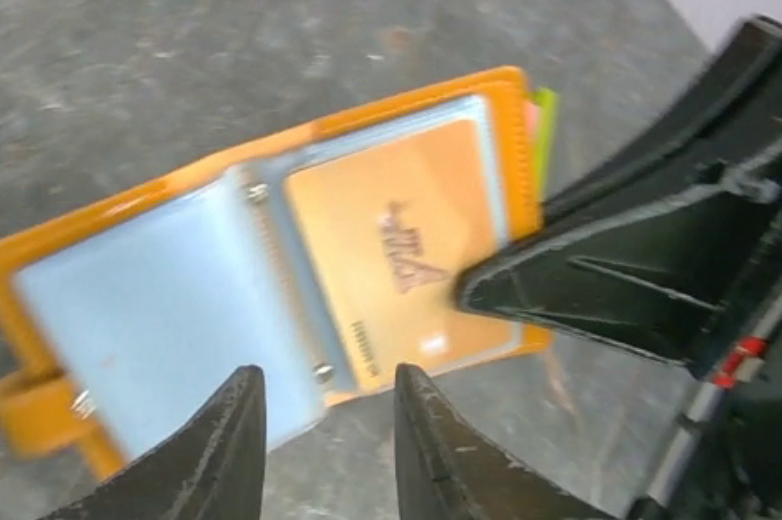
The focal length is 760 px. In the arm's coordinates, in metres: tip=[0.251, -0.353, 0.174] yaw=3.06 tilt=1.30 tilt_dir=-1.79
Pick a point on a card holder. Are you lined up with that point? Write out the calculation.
Card holder: at (284, 287)
Where the gripper would land if lowered straight down: (146, 486)
Error right in the image ≈ 0.014 m
Error up in the image ≈ 0.045 m
Image right, in the arm's axes = (cos(yaw), sin(yaw)) = (cos(3.06), sin(3.06)) = (-0.997, 0.082)
Image up, in the arm's axes = (-sin(yaw), cos(yaw)) = (-0.082, -0.997)
Move = error right · image right + error up · image up = 0.014 · (-0.997, 0.082) + 0.045 · (-0.082, -0.997) = (-0.018, -0.044) m
Target = tip + move = (0.251, -0.353) + (-0.018, -0.044) = (0.233, -0.397) m
Distance to move = √((-0.018)² + (-0.044)²) = 0.048 m
Lined up (within 0.02 m)? 0.048 ≥ 0.02, so no
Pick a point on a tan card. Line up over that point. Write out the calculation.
Tan card: at (406, 244)
Where the gripper would land if lowered straight down: (146, 486)
Error right in the image ≈ 0.045 m
Error up in the image ≈ 0.057 m
Image right, in the arm's axes = (cos(yaw), sin(yaw)) = (cos(3.06), sin(3.06)) = (-0.997, 0.082)
Image up, in the arm's axes = (-sin(yaw), cos(yaw)) = (-0.082, -0.997)
Move = error right · image right + error up · image up = 0.045 · (-0.997, 0.082) + 0.057 · (-0.082, -0.997) = (-0.050, -0.053) m
Target = tip + move = (0.251, -0.353) + (-0.050, -0.053) = (0.201, -0.406) m
Distance to move = √((-0.050)² + (-0.053)²) = 0.073 m
Lined up to begin with (within 0.02 m)? 0.073 ≥ 0.02, so no
